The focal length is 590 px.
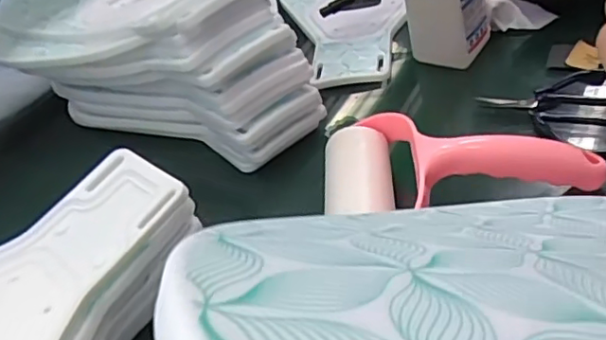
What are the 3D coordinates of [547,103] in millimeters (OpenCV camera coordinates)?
(184, -50, 414)

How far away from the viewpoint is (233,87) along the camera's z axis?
411 mm

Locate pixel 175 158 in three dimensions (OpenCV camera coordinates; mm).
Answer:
(-104, -11, 542)

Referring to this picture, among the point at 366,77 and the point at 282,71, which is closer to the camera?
the point at 282,71

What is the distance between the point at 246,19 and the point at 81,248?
0.546ft

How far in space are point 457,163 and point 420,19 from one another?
0.182 meters

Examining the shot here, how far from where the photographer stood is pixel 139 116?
51.2cm

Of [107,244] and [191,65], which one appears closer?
[107,244]

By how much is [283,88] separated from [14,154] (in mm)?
273

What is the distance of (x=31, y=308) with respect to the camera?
1.117ft

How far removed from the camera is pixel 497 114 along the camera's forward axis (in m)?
0.423

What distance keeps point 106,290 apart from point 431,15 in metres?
0.300

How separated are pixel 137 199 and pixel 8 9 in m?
0.235

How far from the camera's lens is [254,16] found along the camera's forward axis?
0.395 metres

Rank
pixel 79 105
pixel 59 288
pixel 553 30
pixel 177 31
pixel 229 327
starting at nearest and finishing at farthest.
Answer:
pixel 229 327
pixel 59 288
pixel 177 31
pixel 553 30
pixel 79 105

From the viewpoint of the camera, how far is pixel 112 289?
341 mm

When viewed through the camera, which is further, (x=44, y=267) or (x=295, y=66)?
(x=295, y=66)

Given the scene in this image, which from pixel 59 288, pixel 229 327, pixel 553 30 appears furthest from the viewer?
pixel 553 30

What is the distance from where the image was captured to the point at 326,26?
22.25 inches

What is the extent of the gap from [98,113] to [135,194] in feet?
0.634

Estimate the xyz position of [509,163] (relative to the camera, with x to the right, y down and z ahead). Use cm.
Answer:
(12.3, -0.4, 33.3)

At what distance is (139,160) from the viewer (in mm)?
377

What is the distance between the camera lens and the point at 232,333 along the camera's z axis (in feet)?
0.244
